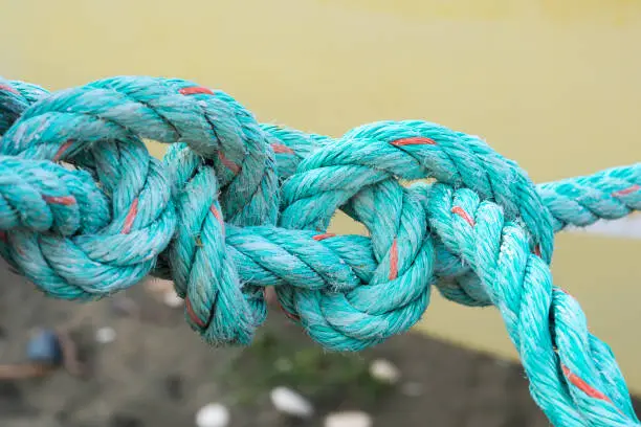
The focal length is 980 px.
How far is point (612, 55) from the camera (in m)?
0.913
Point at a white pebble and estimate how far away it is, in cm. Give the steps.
Position in the image: (290, 402)
Edges: (270, 392), (313, 412)
Apparent span = √((313 − 270)² + (412 − 392)²) = 47 px
Real span ≈ 5.0 cm
Depth = focal length × real span ÷ apparent span = 980 × 5.0 ÷ 47 = 104.3 cm
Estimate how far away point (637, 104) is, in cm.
91.3
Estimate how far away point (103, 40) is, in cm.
107.2
